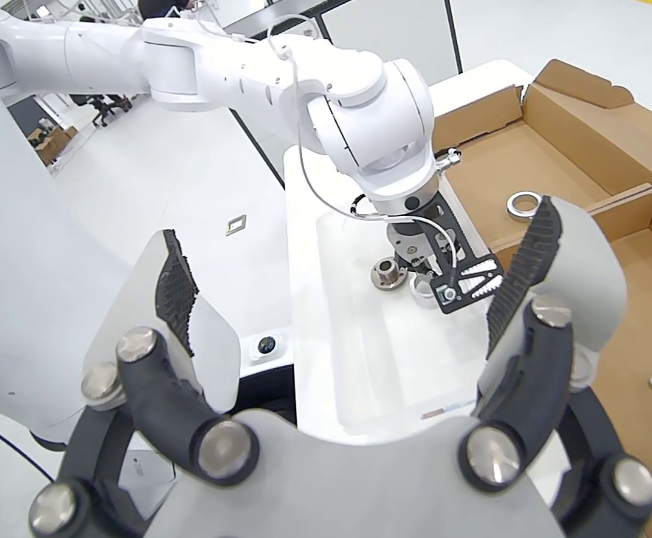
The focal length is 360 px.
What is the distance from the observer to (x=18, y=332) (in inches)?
15.10

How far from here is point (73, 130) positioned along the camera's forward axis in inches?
194.08

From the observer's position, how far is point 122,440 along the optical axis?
81mm

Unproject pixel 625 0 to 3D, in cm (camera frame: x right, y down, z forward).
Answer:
(188.1, -167.0, 173.9)

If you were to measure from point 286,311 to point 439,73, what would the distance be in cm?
103.6

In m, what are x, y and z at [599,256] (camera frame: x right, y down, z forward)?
(0.061, -0.002, 0.074)

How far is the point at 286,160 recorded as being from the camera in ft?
2.835

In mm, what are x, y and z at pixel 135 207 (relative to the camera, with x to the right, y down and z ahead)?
(-1420, -454, 2713)

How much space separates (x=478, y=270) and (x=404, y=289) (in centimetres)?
20.0

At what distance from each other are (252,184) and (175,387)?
222.2 cm

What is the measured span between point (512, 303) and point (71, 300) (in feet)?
1.538

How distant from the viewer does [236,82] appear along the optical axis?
12.91 inches

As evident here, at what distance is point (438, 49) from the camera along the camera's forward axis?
38.63 inches

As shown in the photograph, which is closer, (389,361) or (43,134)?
(389,361)

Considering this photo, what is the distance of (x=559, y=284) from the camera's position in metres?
0.074

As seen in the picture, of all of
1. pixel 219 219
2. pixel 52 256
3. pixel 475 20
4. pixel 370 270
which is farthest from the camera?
pixel 475 20

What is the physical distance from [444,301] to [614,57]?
2.157 metres

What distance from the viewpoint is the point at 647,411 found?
312mm

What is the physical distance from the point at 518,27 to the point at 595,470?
9.436 ft

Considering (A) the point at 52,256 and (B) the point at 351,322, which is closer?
(A) the point at 52,256

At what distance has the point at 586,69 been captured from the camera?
1567 mm

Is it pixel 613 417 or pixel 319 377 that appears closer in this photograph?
pixel 613 417

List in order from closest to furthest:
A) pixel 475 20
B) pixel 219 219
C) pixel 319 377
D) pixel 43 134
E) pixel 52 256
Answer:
pixel 52 256 → pixel 319 377 → pixel 219 219 → pixel 475 20 → pixel 43 134
